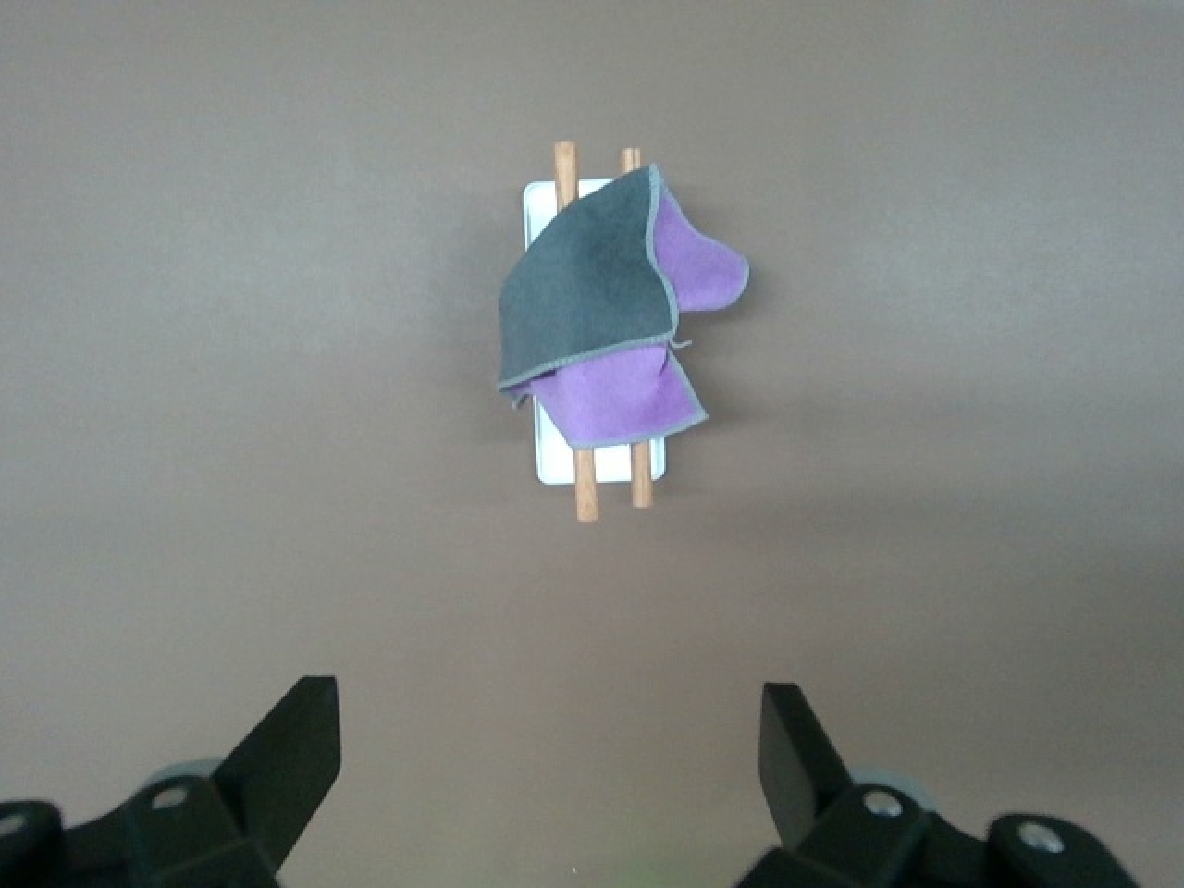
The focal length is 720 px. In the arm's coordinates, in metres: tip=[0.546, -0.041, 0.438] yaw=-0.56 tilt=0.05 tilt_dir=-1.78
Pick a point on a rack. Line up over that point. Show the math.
Rack: pixel (546, 456)
Spot straight below the gripper: (575, 482)
Error right in the picture ≈ -0.026 m
Error up in the picture ≈ 0.004 m
Picture right, in the arm's axes = (cos(yaw), sin(yaw)) = (cos(-0.56), sin(-0.56)) = (0.847, -0.531)
Picture up, in the arm's axes = (-sin(yaw), cos(yaw)) = (0.531, 0.847)
Move = error right × picture right + error up × picture up = -0.026 × (0.847, -0.531) + 0.004 × (0.531, 0.847) = (-0.020, 0.017) m
Target = tip + move = (0.546, -0.041) + (-0.020, 0.017) = (0.526, -0.024) m
Length of the move = √((-0.020)² + 0.017²) = 0.026 m
Already lined up (within 0.02 m)? 0.026 ≥ 0.02, so no
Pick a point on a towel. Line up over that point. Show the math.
Towel: pixel (604, 306)
Spot straight below the gripper: (575, 482)
Error right in the picture ≈ 0.020 m
Error up in the picture ≈ 0.115 m
Picture right, in the arm's axes = (cos(yaw), sin(yaw)) = (cos(-0.56), sin(-0.56)) = (0.847, -0.531)
Picture up, in the arm's axes = (-sin(yaw), cos(yaw)) = (0.531, 0.847)
Move = error right × picture right + error up × picture up = 0.020 × (0.847, -0.531) + 0.115 × (0.531, 0.847) = (0.078, 0.087) m
Target = tip + move = (0.546, -0.041) + (0.078, 0.087) = (0.624, 0.046) m
Length of the move = √(0.078² + 0.087²) = 0.117 m
Already lined up (within 0.02 m)? 0.117 ≥ 0.02, so no
